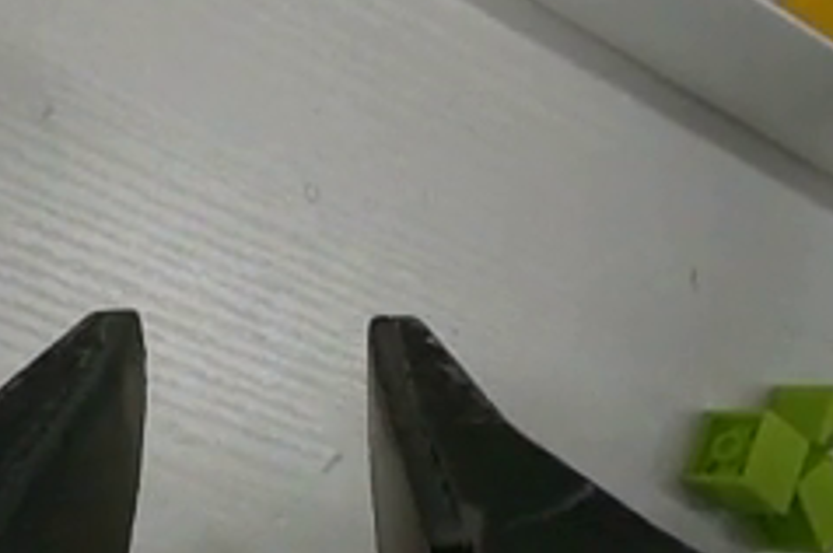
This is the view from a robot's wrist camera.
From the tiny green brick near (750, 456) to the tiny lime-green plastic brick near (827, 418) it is 2.2 centimetres.
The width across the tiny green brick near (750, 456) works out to 2.1 centimetres.
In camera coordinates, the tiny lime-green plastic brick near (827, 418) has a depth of 26.8 centimetres.
